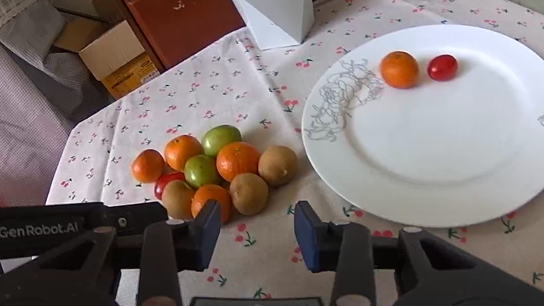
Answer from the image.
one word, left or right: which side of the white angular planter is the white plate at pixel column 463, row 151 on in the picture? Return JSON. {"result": "right"}
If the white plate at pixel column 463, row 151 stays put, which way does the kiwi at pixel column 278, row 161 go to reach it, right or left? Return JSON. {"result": "right"}
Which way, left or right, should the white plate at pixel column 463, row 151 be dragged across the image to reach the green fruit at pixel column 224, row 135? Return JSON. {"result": "left"}
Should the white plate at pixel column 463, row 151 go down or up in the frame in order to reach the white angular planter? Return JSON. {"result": "up"}
